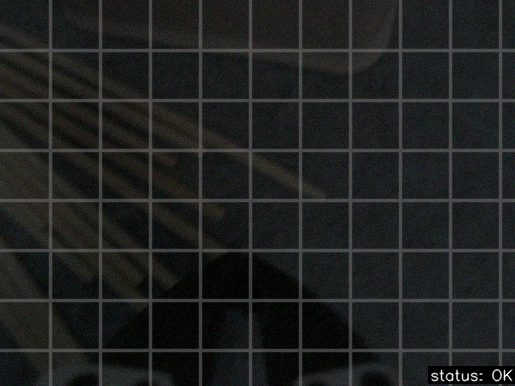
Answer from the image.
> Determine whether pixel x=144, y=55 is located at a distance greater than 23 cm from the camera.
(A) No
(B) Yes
(A) No
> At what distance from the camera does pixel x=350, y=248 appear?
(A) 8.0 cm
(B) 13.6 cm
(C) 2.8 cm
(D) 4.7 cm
(B) 13.6 cm
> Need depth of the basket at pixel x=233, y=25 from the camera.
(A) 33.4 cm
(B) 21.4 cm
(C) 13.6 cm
(C) 13.6 cm
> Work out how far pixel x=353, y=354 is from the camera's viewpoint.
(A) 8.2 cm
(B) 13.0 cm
(A) 8.2 cm
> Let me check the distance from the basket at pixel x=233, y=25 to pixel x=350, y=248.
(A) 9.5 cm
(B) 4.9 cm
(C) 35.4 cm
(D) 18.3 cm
(A) 9.5 cm
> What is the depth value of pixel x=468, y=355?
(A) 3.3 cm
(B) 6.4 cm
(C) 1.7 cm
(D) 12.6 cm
(D) 12.6 cm
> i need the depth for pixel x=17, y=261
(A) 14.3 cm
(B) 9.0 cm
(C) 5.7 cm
(A) 14.3 cm
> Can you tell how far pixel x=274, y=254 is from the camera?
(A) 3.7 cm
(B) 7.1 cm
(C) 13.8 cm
(C) 13.8 cm
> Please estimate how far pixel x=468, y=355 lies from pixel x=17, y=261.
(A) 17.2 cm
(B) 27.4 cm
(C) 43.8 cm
(A) 17.2 cm
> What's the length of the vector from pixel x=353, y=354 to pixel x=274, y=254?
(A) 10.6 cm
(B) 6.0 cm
(B) 6.0 cm
